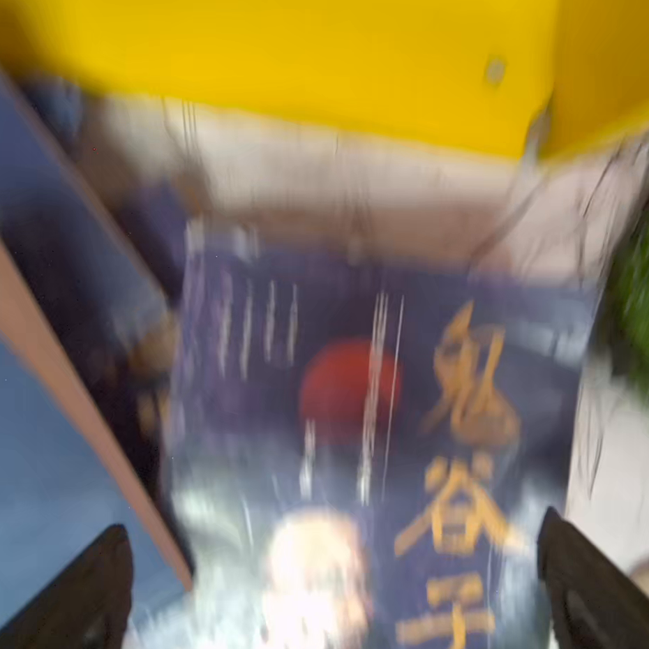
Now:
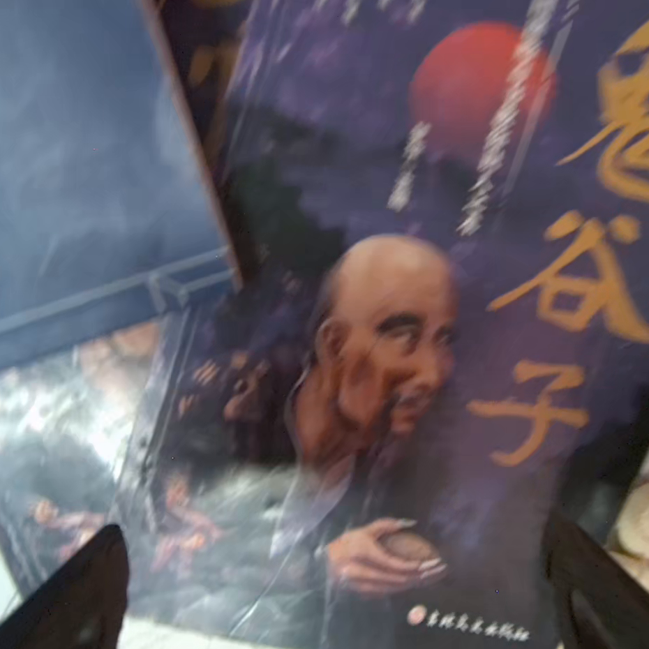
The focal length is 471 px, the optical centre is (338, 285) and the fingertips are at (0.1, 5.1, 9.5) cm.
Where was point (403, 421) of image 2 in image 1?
out of view
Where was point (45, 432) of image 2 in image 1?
out of view
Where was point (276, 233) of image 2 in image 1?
[218, 536]
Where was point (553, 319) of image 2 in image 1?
[446, 545]
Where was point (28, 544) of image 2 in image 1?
out of view
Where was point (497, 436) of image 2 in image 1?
out of view
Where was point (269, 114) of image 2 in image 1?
[198, 450]
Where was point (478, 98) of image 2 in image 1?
[349, 400]
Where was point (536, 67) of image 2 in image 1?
[385, 365]
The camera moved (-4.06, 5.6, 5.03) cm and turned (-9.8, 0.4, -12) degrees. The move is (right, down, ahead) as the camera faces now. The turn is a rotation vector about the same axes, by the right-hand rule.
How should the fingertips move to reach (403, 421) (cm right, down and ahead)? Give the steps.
In image 1: out of view, so can't triangulate
Depth: about 13.9 cm
Right of the camera: about 1.9 cm
Down from the camera: about 3.7 cm
From the fingertips = (right, down, depth) - fingertips = (1.9, 3.7, 13.9) - (0.1, 5.1, 9.5) = (1.8, -1.4, 4.4) cm
Is that point where the fingertips would close? no
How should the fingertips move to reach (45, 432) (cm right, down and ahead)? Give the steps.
In image 1: out of view, so can't triangulate
Depth: about 13.6 cm
Right of the camera: about -8.5 cm
Down from the camera: about 3.9 cm
From the fingertips = (right, down, depth) - fingertips = (-8.5, 3.9, 13.6) - (0.1, 5.1, 9.5) = (-8.6, -1.2, 4.1) cm
Is that point where the fingertips would close? no
